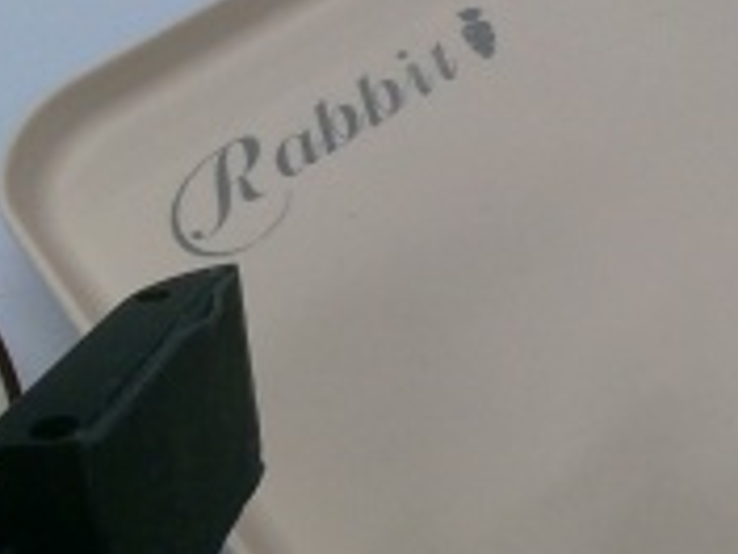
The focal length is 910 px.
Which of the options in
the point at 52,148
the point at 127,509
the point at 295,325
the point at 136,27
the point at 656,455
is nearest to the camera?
the point at 127,509

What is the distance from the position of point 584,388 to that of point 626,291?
0.025 metres

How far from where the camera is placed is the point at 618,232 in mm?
200

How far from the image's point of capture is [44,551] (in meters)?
0.077

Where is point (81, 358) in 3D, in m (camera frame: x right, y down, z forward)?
(-0.027, 0.008, 0.089)

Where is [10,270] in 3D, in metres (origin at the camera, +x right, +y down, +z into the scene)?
(-0.084, -0.001, 0.229)

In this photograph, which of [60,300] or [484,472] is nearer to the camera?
[484,472]

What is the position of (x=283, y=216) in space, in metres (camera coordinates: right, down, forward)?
(-0.019, -0.014, 0.221)

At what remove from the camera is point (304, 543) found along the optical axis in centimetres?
17.2

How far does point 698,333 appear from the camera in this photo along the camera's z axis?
182 millimetres

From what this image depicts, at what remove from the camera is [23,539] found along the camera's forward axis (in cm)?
7.7

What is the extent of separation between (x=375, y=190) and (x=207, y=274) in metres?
0.116

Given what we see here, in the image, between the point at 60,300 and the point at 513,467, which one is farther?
the point at 60,300

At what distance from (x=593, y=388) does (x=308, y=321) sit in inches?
2.51

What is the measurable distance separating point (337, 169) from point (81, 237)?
2.46 inches

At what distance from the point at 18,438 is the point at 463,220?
145 mm

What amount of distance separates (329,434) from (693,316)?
0.080m

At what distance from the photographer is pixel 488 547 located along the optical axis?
16.5cm

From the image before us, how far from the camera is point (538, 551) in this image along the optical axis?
0.532 ft

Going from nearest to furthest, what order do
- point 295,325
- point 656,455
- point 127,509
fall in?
point 127,509
point 656,455
point 295,325

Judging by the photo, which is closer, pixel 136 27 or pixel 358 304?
pixel 358 304

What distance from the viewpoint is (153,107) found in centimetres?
24.9

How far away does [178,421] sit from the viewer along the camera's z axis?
9.0 centimetres
